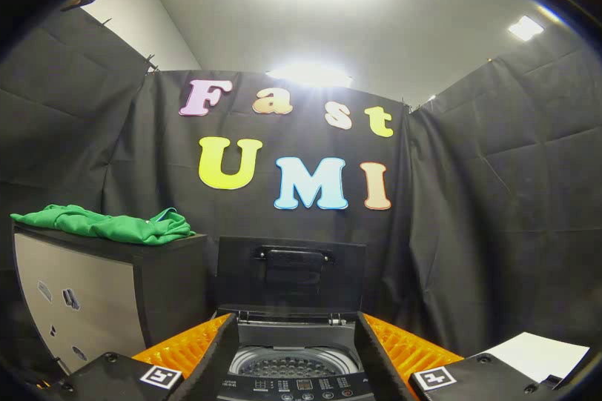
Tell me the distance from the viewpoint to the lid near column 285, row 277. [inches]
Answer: 22 inches.
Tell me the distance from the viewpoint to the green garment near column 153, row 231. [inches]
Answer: 12 inches.
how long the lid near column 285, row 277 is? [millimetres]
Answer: 355 millimetres.
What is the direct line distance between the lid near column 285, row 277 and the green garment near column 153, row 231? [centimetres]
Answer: About 34 centimetres apart.
